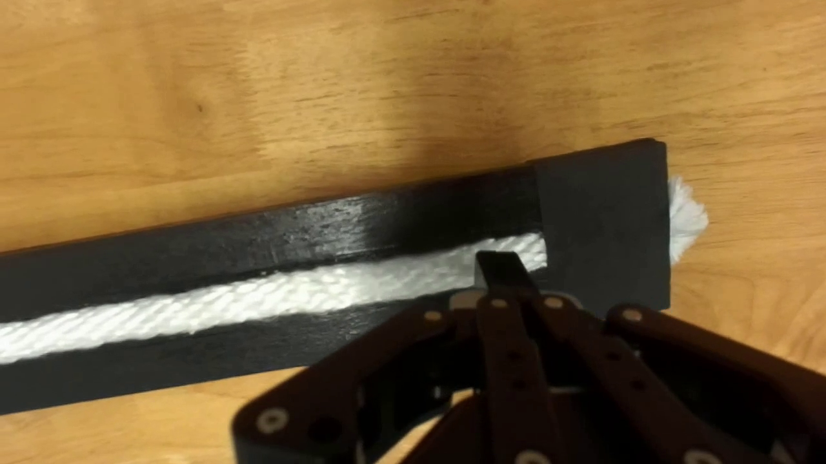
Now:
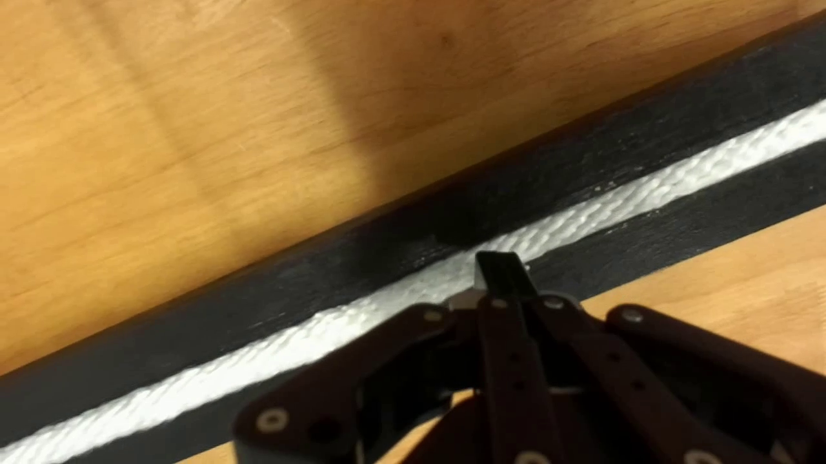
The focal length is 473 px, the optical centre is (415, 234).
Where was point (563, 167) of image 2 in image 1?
[226, 246]
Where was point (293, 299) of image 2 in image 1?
out of view
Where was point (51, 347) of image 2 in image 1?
out of view
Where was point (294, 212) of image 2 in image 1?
[35, 225]
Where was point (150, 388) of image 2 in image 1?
out of view
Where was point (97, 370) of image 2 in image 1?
out of view
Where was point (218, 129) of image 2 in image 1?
out of view
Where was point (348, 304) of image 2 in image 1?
[7, 324]
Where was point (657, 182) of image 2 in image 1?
[314, 280]
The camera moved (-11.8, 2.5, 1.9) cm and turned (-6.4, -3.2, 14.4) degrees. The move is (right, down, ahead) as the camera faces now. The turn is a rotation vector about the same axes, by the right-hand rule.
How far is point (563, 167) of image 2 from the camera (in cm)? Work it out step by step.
Same point in image 1: (226, 246)
Lens distortion: small
With the camera's turn undone = (226, 246) rotated by (6.4, 3.2, -14.4) degrees = (258, 236)
Disparity in x = 258 - 563 = -305 px
Pixels from centre = 258 - 415 = -157 px
Depth = (focal length * move right - pixels from centre * move ahead) / disparity = (473 * (-11.8) - (-157) * 1.9) / (-305) = (-5581.4 - (-298.3)) / (-305) = -5283.1 / (-305) = 17.3 cm
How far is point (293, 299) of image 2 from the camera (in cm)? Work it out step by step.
Same point in image 1: out of view, so can't triangulate
Depth by eye ≈ 18.8 cm
